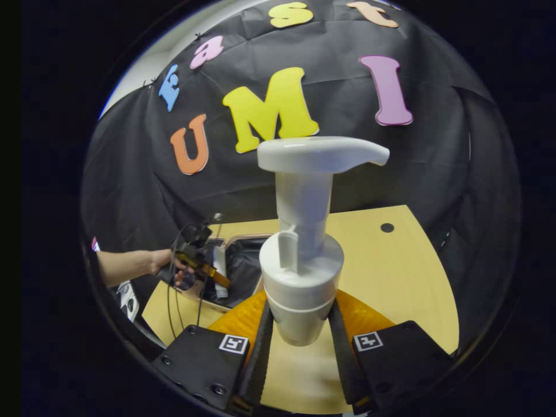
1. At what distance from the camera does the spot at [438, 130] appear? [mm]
515 mm
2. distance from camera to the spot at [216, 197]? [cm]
98.5 cm
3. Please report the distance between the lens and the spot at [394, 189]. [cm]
71.8 cm
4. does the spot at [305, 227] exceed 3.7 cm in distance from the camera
Yes
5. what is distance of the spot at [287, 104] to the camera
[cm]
62.4 cm
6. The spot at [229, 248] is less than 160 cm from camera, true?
Yes
